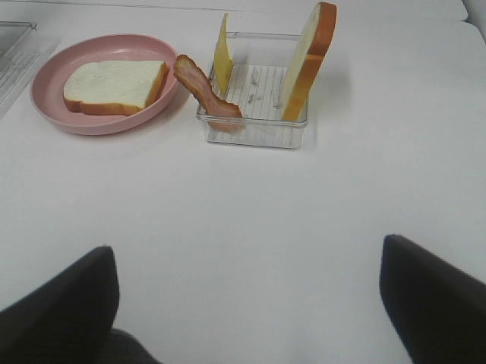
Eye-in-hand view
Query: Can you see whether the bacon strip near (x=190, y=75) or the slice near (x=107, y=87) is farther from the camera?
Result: That's the slice.
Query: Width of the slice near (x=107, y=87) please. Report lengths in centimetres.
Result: I'd put it at 13 centimetres.
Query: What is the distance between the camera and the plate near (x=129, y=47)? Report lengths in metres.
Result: It's about 0.60 metres away.
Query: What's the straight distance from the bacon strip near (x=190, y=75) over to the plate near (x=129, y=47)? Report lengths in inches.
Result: Somewhere around 9 inches.
